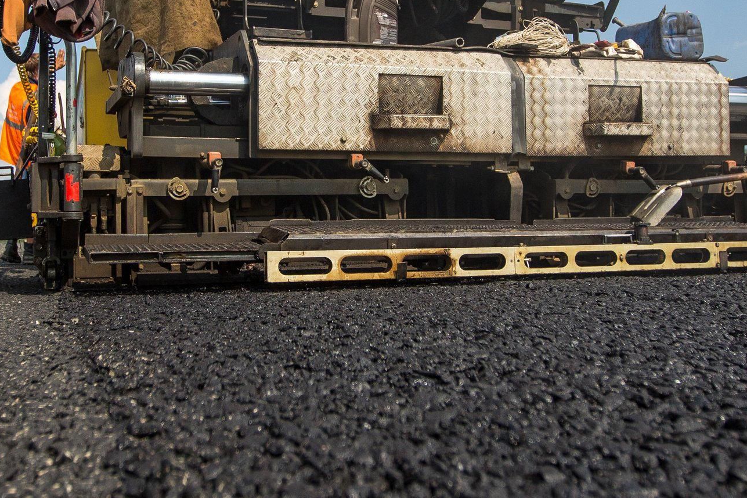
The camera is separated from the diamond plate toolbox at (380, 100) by 3897 mm.
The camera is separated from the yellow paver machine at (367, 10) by 4512 mm.
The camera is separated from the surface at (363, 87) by 3883 mm.
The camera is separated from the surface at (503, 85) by 4047 mm.
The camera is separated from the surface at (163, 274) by 3284 mm.
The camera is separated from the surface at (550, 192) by 4264 mm.
